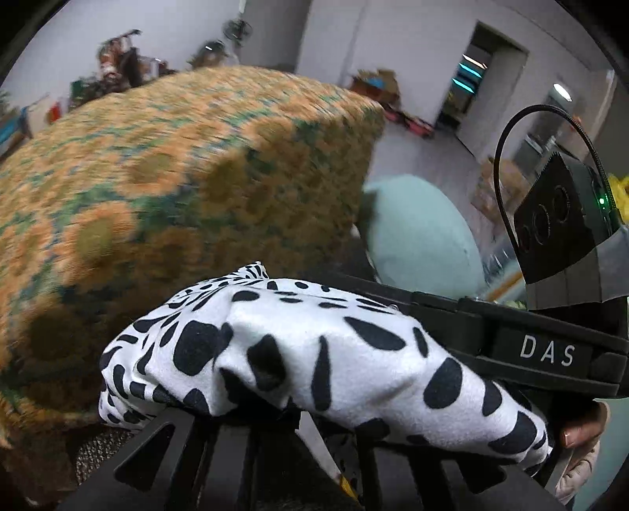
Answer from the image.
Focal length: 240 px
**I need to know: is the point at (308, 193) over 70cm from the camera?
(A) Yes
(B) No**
B

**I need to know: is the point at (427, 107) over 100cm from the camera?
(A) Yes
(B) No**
A

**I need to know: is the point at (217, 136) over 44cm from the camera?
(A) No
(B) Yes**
A

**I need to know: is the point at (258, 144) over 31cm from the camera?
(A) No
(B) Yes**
A

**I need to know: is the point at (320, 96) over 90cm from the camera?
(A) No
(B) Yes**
A

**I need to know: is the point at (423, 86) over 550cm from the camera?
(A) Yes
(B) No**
B

